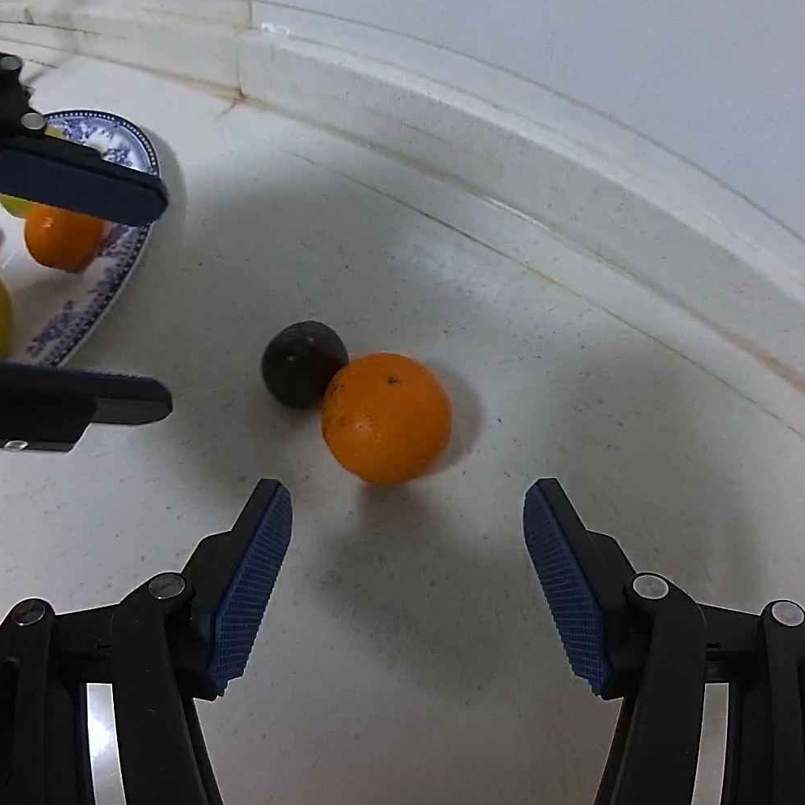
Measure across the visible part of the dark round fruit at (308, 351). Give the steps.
Actual size ≈ 3.0 cm
Edge pixels: (275, 398), (327, 326)
Size in pixels = √((327 - 275)² + (398 - 326)²) = 89 px
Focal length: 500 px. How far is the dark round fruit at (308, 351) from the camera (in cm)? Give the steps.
Depth = focal length · actual size / size in pixels = 500 · 3.0 / 89 = 16.9 cm
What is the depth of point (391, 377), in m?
0.15
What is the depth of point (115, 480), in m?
0.15
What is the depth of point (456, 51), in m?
0.20
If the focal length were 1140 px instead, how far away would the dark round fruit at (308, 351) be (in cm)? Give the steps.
Depth = focal length · actual size / size in pixels = 1140 · 3.0 / 89 = 38.4 cm
